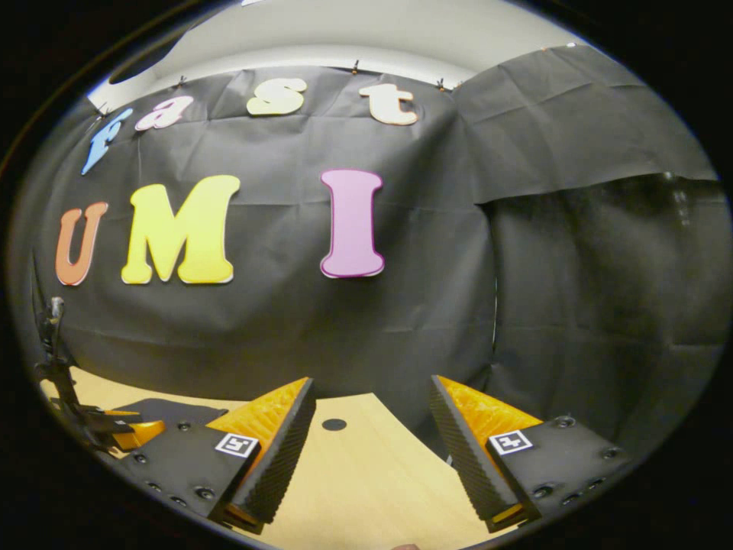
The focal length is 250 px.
Q: What's the as-the-crow-flies distance from the surface at (x=464, y=136) to the surface at (x=528, y=211)? Round it. Spell it out.
A: Forty-one centimetres.
Q: How far is the surface at (x=299, y=356) from me, looking through this camera? Round it. Spell it out.
A: Fifty-nine centimetres.
Q: Quick one: depth of the surface at (x=189, y=393)? Round it. Spell it out.
A: Forty-eight centimetres.
Q: What is the depth value of the surface at (x=242, y=319)? Round it. Spell it out.
A: Fifty-three centimetres.
Q: How far back from the lens is the surface at (x=528, y=211)? Round it. Spell it out.
A: Sixty centimetres.
Q: The surface at (x=464, y=136) and the surface at (x=524, y=166): which is further from the camera?
A: The surface at (x=464, y=136).
